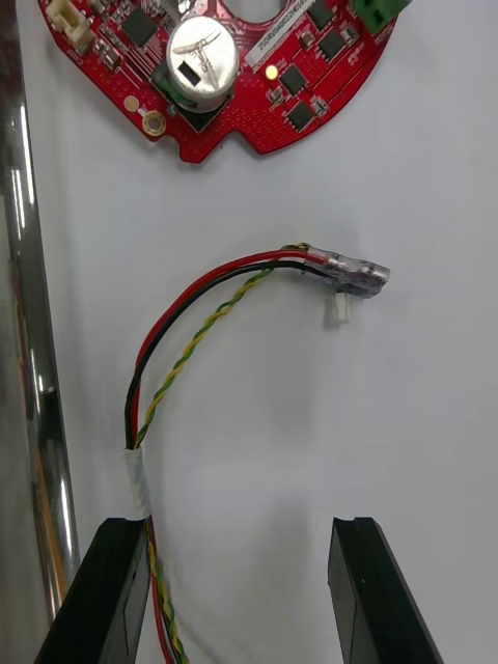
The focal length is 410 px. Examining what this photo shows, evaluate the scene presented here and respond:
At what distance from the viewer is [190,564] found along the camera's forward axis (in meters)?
0.132

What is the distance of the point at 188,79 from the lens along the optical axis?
8.8 centimetres

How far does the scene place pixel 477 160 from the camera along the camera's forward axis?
11.8cm

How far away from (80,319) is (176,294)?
0.028 m

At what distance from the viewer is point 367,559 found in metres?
0.087

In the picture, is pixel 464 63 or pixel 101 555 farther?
pixel 464 63

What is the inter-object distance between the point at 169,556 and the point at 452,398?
0.341 feet

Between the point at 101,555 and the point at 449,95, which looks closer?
the point at 101,555

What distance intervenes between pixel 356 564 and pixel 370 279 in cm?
7.1

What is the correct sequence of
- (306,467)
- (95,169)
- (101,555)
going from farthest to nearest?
(306,467), (95,169), (101,555)

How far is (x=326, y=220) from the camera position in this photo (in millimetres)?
117

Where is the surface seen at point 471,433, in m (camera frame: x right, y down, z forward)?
(0.076, 0.033, 0.133)

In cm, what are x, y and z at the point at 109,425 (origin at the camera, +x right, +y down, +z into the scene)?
(-3.9, 2.8, 12.2)

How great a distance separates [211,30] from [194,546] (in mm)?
140

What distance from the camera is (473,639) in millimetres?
146

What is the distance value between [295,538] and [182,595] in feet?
0.136

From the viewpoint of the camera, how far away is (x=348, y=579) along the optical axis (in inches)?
3.35

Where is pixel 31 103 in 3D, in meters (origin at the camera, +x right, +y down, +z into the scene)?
(-0.054, -0.059, 0.105)

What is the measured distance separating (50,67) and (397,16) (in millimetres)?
91

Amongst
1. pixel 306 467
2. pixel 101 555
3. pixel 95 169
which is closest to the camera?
pixel 101 555

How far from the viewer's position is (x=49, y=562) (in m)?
0.122

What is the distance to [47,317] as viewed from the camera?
114 mm
